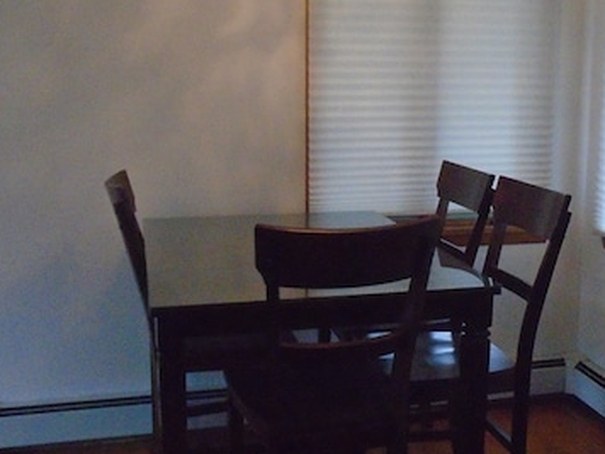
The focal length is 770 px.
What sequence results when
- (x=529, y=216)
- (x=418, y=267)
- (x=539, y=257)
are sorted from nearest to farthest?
(x=418, y=267), (x=529, y=216), (x=539, y=257)

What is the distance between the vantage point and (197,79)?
2929 millimetres

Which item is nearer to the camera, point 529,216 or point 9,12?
point 529,216

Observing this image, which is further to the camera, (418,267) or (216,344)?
(216,344)

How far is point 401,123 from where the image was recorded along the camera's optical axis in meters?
3.10

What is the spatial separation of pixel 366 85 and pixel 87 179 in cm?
113

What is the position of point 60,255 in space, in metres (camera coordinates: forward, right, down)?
(2.98, -0.90, 0.10)

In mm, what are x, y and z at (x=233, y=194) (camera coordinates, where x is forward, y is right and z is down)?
(3033, -266, -129)

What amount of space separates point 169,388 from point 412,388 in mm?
652

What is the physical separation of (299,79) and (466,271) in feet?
3.80

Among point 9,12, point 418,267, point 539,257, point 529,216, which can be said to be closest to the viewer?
point 418,267

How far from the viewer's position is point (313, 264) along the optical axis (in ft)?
5.48

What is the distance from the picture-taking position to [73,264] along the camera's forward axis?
118 inches

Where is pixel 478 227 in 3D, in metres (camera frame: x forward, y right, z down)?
(2.63, 0.61, 0.00)

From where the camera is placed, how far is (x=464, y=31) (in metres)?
3.07

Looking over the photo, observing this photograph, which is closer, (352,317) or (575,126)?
(352,317)

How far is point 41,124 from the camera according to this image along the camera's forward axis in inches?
114

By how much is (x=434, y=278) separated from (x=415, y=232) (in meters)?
0.38

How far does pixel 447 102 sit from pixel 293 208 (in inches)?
30.5

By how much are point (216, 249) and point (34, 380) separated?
1.10 meters

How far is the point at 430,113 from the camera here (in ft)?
10.2

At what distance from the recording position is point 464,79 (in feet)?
10.2

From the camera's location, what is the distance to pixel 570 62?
317cm
